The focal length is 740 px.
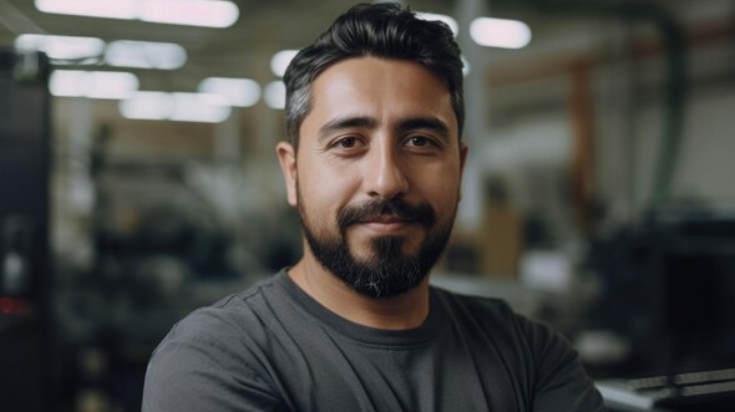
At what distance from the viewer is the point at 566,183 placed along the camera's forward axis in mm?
8785

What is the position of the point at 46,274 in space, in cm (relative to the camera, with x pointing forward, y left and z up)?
(270, 117, -25)

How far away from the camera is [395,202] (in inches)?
38.9

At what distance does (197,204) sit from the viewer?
18.1 feet

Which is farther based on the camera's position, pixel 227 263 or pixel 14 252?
pixel 227 263

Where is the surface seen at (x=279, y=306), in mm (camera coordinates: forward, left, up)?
(1045, 124, -143)

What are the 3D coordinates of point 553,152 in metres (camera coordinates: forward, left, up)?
(8.98, -2.27, 0.65)

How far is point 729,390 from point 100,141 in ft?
11.4

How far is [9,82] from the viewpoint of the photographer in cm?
264

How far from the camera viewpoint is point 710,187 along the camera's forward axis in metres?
6.64

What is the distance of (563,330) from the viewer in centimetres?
336

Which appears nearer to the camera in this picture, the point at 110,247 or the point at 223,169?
the point at 110,247

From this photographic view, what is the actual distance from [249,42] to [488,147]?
354 cm

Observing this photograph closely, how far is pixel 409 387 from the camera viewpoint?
0.98 metres

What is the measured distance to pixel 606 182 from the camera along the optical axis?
7916 millimetres

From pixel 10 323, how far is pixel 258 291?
76.1 inches

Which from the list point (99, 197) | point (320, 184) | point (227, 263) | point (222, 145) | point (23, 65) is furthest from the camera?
point (222, 145)

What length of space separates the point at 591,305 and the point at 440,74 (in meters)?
2.90

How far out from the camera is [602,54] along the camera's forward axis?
7.82 meters

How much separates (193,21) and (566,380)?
18.9ft

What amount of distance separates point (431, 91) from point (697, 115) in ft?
21.5

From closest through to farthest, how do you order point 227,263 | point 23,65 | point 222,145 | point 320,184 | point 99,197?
1. point 320,184
2. point 23,65
3. point 99,197
4. point 227,263
5. point 222,145
